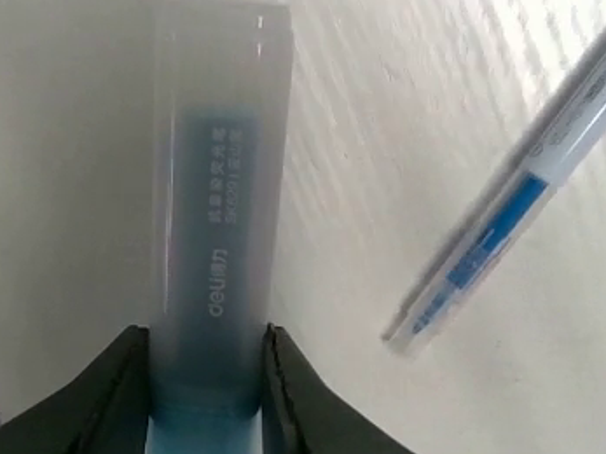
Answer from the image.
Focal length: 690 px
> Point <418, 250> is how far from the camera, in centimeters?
16.8 centimeters.
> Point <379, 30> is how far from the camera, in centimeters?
15.2 centimeters.
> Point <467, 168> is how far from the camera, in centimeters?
16.1 centimeters.
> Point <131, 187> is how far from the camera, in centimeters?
16.5 centimeters.
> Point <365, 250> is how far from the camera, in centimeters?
16.8 centimeters.
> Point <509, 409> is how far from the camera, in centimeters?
18.1 centimeters.
